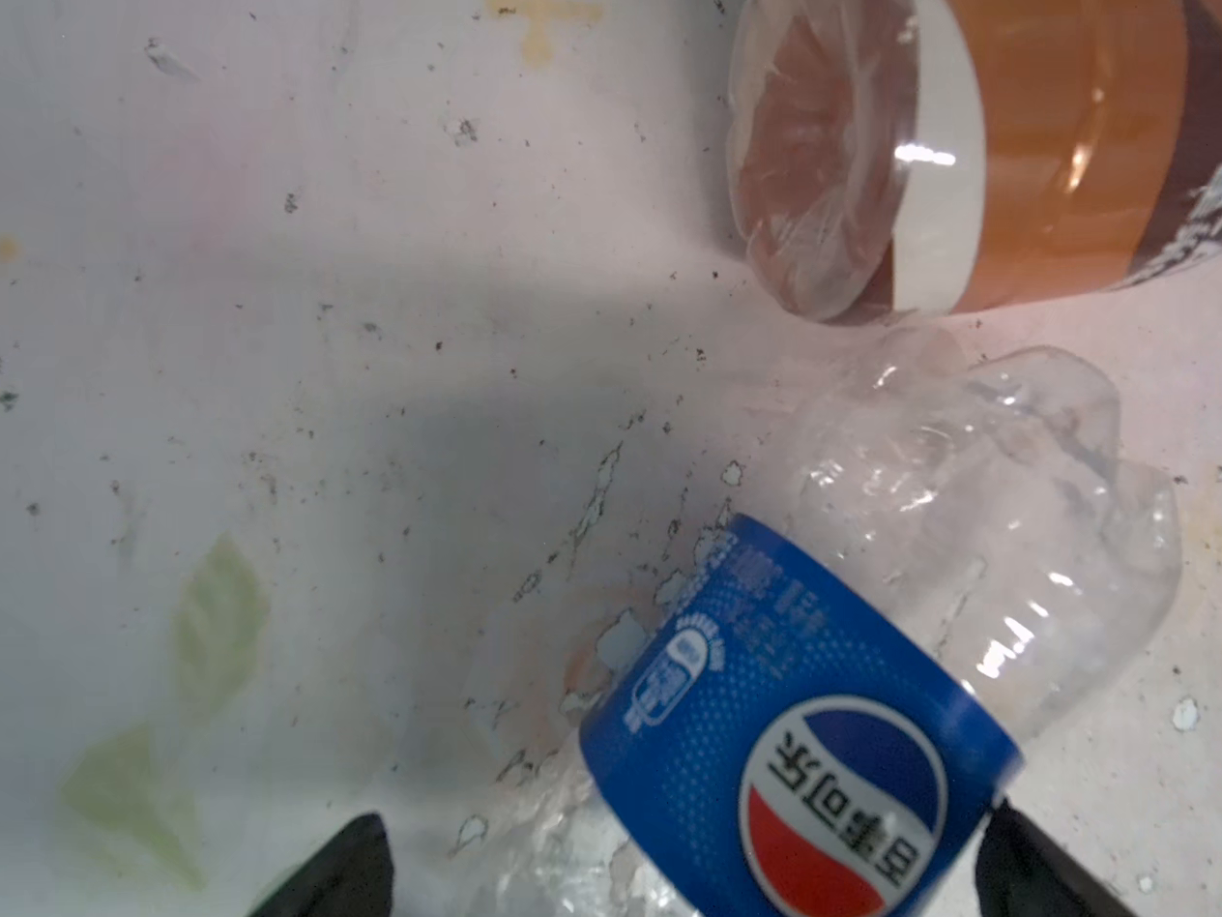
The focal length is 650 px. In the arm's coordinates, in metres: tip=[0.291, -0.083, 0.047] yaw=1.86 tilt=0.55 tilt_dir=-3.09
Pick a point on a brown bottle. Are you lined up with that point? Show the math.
Brown bottle: pixel (1043, 93)
Going straight down, the gripper lands at: (674, 841)
Gap right in the image ≈ 0.045 m
Gap up in the image ≈ 0.094 m
Image right, in the arm's axes = (cos(yaw), sin(yaw)) = (cos(1.86), sin(1.86)) = (-0.285, 0.958)
Image up, in the arm's axes = (-sin(yaw), cos(yaw)) = (-0.958, -0.285)
Move = gap right * image right + gap up * image up = 0.045 * (-0.285, 0.958) + 0.094 * (-0.958, -0.285) = (-0.103, 0.016) m
Goal = tip + move = (0.291, -0.083) + (-0.103, 0.016) = (0.188, -0.067) m
Length of the move = sqrt((-0.103)^2 + 0.016^2) = 0.104 m
Lined up (within 0.02 m)? 0.104 >= 0.02, so no
